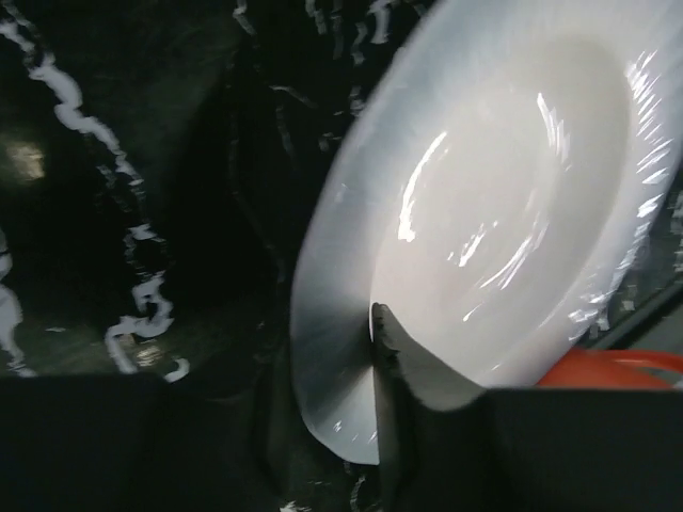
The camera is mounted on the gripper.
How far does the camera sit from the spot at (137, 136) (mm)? Its depth is about 122 mm.
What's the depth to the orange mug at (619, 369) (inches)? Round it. Close to 9 in.
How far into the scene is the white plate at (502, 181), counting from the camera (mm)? Somewhere near 182 mm.
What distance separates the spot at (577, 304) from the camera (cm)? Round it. Roughly 23 cm from the viewpoint.
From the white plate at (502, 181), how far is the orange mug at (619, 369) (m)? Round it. Estimated: 0.14 m.
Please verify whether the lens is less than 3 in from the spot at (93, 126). no
